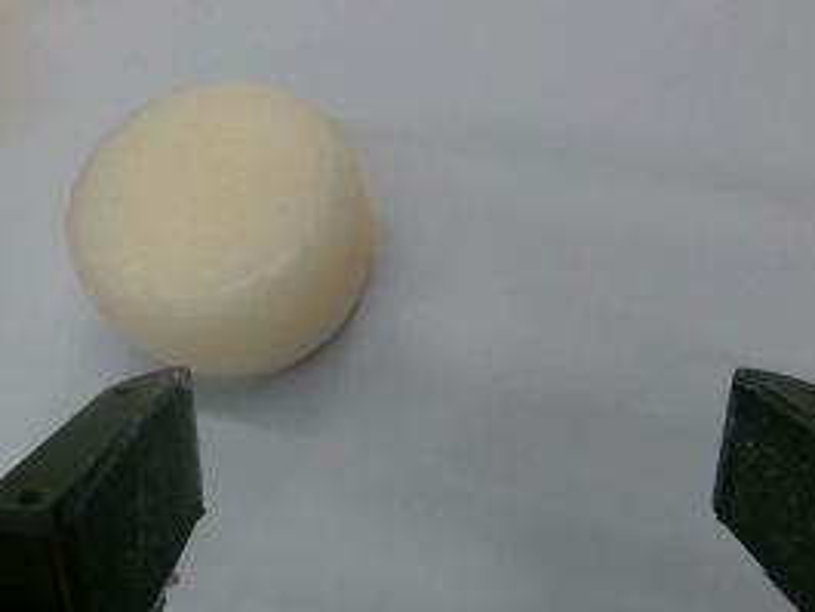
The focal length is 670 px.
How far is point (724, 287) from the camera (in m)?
0.157
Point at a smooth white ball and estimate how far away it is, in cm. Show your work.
Location: (216, 219)
Endpoints: (122, 123), (331, 332)
Span in the image = sqrt((331 - 122)^2 + (332 - 123)^2) = 296 px
Physical span ≈ 6.7 cm
Distance from the camera = focal length * physical span / span in the image = 670 * 6.7 / 296 = 15.2 cm
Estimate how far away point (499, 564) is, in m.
0.141
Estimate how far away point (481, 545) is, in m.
0.142
